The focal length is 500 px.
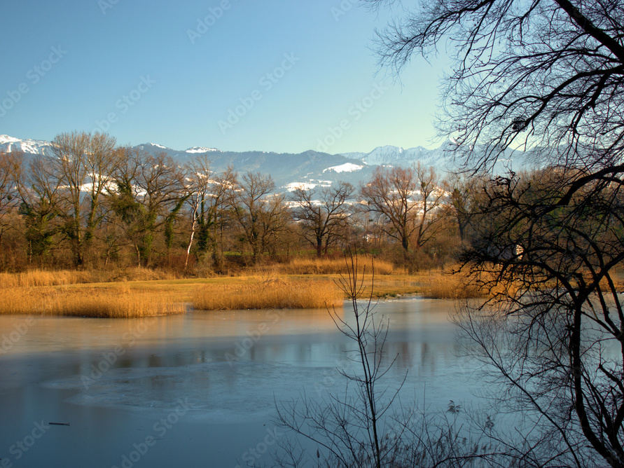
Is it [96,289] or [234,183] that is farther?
[234,183]

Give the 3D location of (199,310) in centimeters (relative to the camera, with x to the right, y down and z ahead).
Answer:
(-395, 270, 1737)

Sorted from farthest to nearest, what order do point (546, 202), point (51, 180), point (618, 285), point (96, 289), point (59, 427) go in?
point (51, 180), point (96, 289), point (618, 285), point (59, 427), point (546, 202)

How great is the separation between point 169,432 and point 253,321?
8819 millimetres

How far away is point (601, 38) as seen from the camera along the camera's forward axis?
4357 mm

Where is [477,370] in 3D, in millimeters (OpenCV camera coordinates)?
(2765, 2272, 8357)

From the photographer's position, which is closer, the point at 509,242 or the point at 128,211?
the point at 509,242

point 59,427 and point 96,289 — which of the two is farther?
point 96,289

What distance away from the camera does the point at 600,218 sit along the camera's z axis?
16.3ft

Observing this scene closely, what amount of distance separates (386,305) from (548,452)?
1412 cm

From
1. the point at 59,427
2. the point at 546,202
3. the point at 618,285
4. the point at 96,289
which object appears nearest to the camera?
the point at 546,202

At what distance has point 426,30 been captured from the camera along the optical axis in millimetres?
5048

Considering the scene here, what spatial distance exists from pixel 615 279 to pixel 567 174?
1142cm

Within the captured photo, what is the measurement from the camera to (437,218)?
133 feet

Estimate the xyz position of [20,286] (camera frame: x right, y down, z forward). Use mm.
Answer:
(-12859, 2333, 21574)

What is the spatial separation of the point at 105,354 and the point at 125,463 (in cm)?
554

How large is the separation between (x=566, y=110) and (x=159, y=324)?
12254mm

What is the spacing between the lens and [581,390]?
14.3ft

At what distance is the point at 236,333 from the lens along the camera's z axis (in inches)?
488

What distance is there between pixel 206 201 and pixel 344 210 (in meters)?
11.6

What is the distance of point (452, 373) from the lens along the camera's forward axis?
8.15 metres

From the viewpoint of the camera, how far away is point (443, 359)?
9.34m

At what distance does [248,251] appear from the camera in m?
39.5
